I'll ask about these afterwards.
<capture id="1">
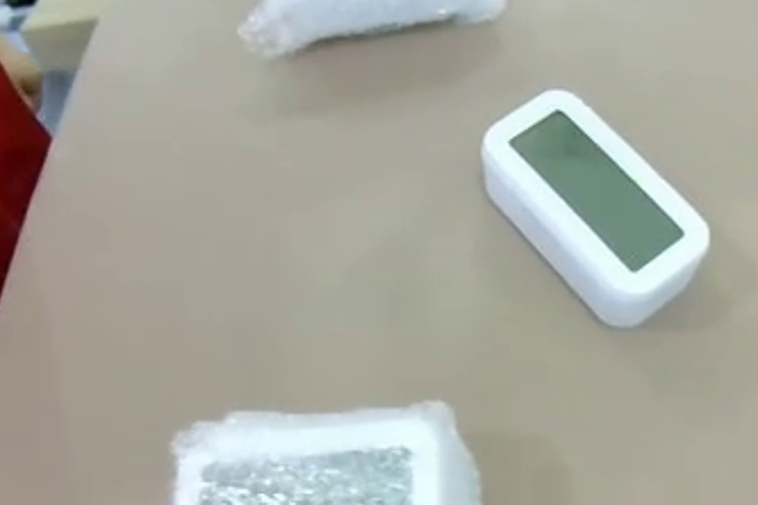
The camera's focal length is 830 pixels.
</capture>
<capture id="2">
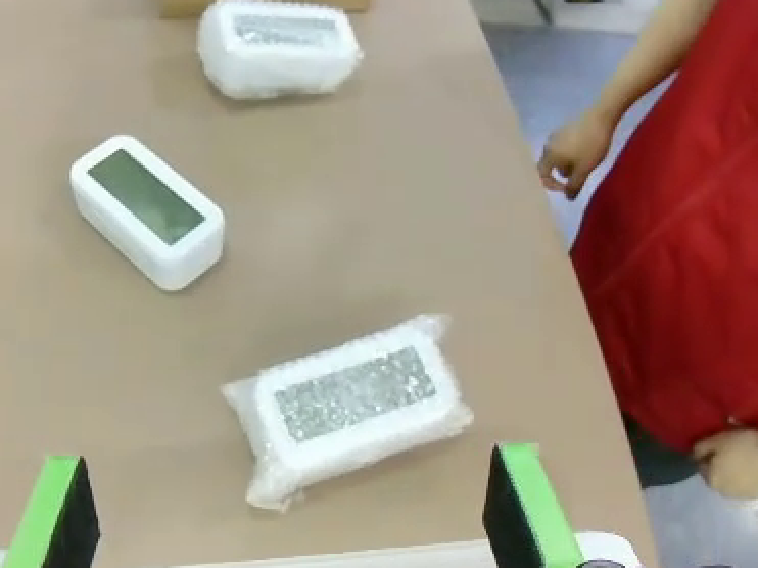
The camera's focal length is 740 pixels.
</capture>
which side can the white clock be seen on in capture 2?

Left.

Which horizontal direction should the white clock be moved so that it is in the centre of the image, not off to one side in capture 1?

Left.

